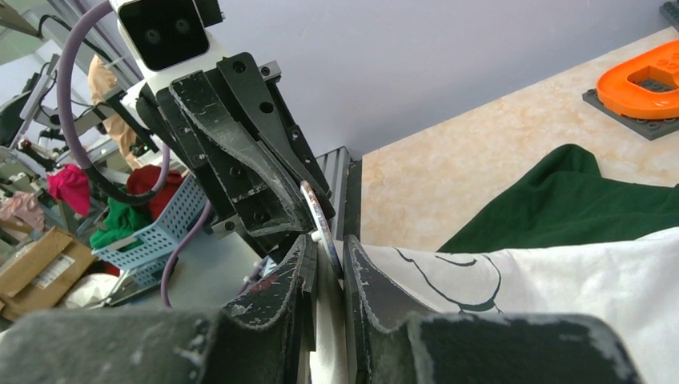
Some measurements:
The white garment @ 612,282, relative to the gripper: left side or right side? For the white garment @ 612,282, it's right.
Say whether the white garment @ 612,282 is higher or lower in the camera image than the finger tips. The white garment @ 612,282 is lower in the camera image.
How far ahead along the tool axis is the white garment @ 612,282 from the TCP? Approximately 4.0 centimetres.
